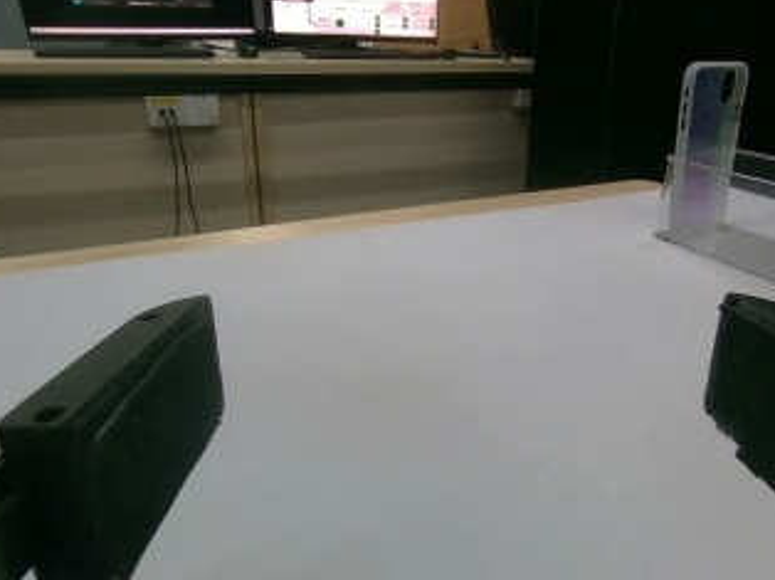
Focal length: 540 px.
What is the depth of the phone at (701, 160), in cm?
45.3
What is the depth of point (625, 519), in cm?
20.6
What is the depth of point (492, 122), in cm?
185.7
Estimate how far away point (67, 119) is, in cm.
121.6
